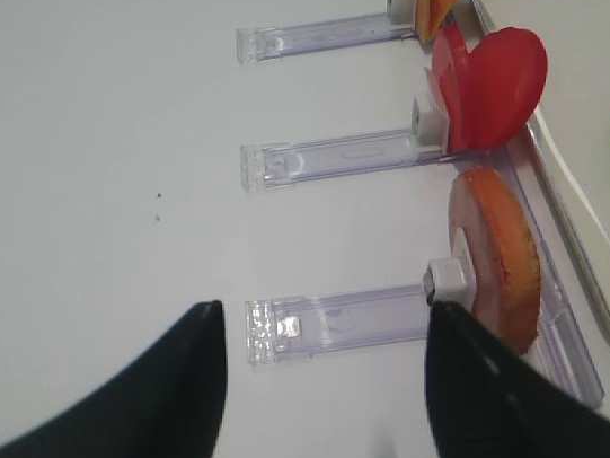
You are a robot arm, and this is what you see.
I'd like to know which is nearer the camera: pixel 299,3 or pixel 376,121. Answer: pixel 376,121
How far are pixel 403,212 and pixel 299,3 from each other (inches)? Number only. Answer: 9.9
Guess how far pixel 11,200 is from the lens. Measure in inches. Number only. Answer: 16.5
